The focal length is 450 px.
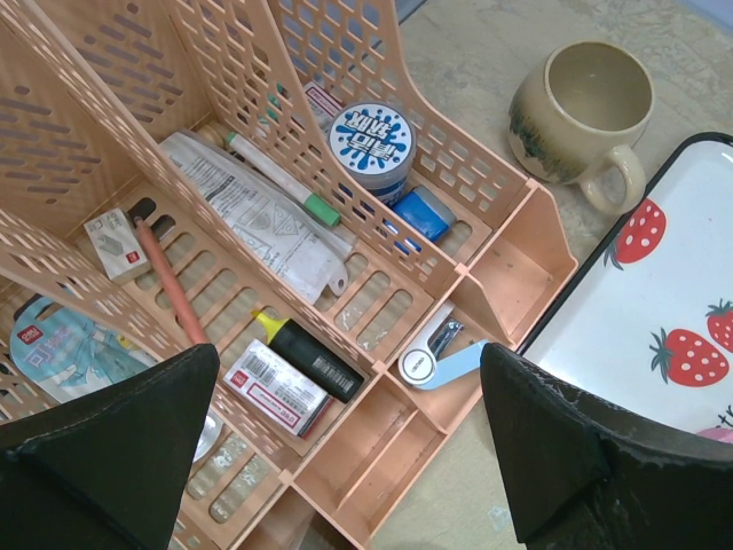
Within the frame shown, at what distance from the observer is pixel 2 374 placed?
11.35 inches

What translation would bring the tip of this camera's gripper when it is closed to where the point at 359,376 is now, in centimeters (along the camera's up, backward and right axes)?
(-4.7, -18.0, -0.2)

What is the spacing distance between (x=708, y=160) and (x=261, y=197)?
0.404m

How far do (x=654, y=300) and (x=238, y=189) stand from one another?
354mm

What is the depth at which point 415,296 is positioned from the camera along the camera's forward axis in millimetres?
361

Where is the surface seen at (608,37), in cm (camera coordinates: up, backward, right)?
(24.6, -44.8, 24.1)

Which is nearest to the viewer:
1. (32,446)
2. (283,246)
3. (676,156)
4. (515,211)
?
(32,446)

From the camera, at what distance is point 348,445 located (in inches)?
12.65

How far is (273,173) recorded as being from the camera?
368 mm

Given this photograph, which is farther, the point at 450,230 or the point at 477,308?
the point at 450,230

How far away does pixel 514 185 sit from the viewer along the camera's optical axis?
0.313 m

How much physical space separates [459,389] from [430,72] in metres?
0.297

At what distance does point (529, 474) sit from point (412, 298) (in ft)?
0.852

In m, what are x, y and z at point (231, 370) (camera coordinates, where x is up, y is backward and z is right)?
(-0.067, -0.323, -0.102)

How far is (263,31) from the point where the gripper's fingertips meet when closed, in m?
0.171

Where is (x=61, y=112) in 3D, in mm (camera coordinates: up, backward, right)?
(104, -276, -195)

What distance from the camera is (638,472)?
62 millimetres

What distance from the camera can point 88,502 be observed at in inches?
3.15

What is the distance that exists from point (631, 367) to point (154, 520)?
0.362 meters

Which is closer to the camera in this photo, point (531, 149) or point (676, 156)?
point (531, 149)

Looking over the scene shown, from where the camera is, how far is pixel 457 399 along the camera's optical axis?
1.047ft

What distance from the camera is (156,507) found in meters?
0.105

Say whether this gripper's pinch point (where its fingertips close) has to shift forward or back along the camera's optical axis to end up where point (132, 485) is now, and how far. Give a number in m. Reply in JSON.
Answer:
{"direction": "back", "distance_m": 0.054}

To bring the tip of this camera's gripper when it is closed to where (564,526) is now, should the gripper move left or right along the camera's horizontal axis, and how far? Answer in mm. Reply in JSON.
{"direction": "right", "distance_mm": 45}

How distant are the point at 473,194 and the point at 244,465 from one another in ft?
0.892

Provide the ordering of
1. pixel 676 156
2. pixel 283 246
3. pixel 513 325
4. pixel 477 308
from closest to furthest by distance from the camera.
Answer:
pixel 477 308 → pixel 283 246 → pixel 513 325 → pixel 676 156
